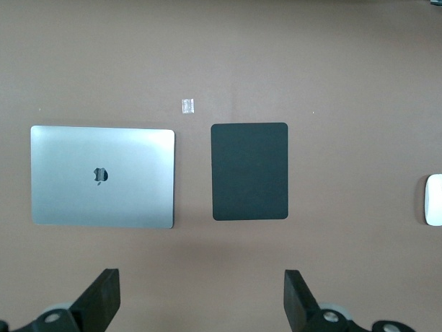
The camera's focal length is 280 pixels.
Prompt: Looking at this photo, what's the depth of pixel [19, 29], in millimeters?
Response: 576

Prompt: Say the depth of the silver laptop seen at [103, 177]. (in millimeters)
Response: 586

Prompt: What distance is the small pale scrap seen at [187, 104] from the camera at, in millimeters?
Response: 586

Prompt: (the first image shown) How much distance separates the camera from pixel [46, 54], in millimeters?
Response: 579

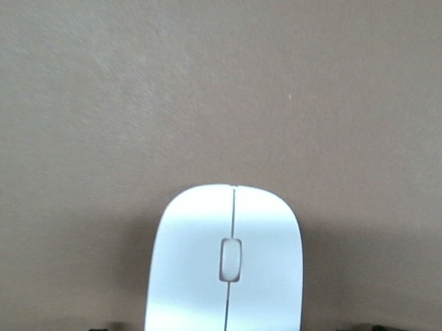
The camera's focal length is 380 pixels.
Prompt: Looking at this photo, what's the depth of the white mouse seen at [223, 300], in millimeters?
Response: 143

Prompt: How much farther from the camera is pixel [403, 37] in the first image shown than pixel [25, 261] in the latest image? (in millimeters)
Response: 427

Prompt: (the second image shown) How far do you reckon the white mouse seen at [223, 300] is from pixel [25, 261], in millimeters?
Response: 80

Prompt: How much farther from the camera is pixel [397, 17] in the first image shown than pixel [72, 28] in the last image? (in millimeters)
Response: 424

